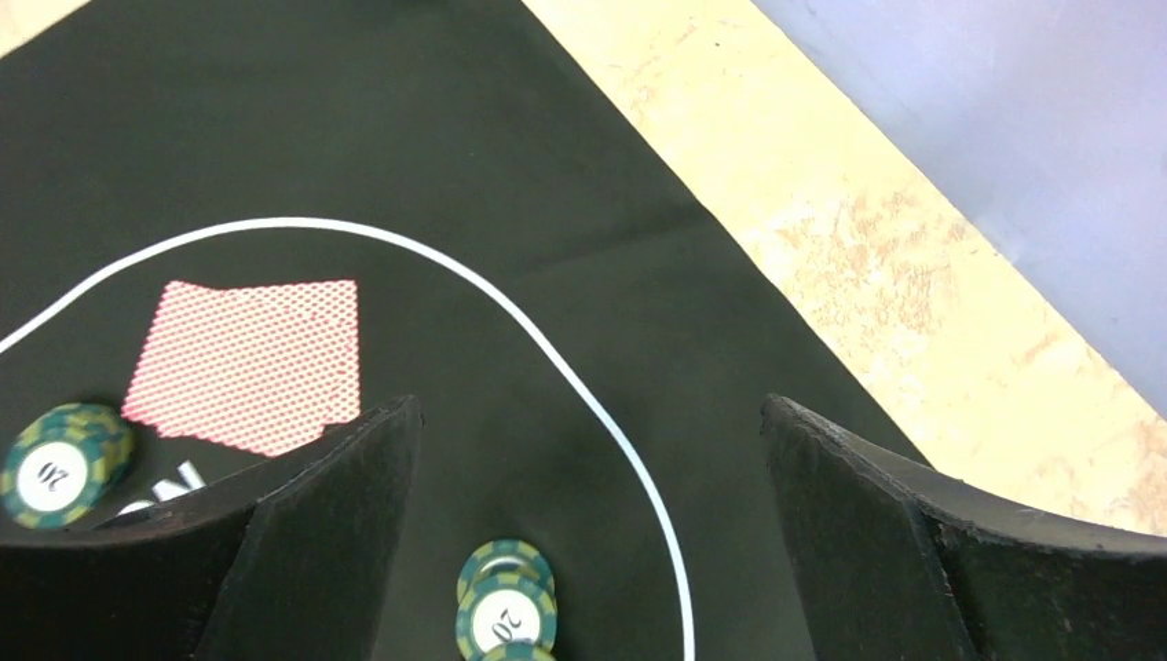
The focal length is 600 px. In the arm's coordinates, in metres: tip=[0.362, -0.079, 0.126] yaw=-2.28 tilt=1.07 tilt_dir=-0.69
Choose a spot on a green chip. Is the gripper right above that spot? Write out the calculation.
Green chip: pixel (508, 613)
Where the gripper would land: (598, 466)
Gap right in the image: about -0.036 m
Gap up in the image: about -0.057 m
Image right, in the arm's axes = (cos(yaw), sin(yaw)) = (cos(-2.28), sin(-2.28)) = (-0.651, -0.759)
Image up, in the arm's axes = (-sin(yaw), cos(yaw)) = (0.759, -0.651)
Move = gap right * image right + gap up * image up = -0.036 * (-0.651, -0.759) + (-0.057) * (0.759, -0.651) = (-0.020, 0.064) m
Goal = tip + move = (0.362, -0.079) + (-0.020, 0.064) = (0.342, -0.015) m
Length of the move = sqrt((-0.020)^2 + 0.064^2) = 0.067 m
Lined up (within 0.02 m)? 0.067 >= 0.02, so no
